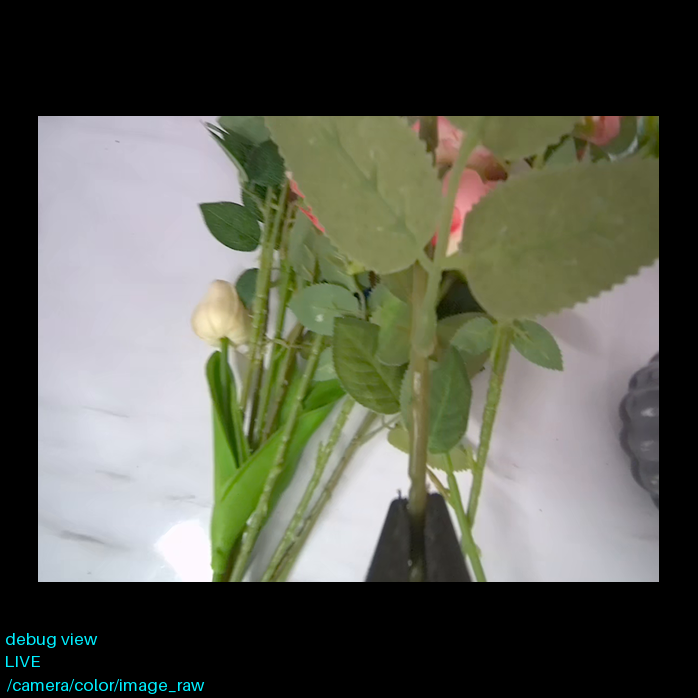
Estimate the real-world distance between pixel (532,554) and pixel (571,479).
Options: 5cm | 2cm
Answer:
5cm
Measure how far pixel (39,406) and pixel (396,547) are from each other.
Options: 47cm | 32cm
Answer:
32cm
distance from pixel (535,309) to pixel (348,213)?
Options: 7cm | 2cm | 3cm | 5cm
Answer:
5cm
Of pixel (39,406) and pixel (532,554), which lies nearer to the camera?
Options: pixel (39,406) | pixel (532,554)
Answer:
pixel (532,554)
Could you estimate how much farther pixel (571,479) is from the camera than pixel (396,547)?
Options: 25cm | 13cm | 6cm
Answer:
13cm
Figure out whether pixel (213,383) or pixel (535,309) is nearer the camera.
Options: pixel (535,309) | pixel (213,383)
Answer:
pixel (535,309)
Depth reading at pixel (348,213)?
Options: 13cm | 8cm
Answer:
8cm
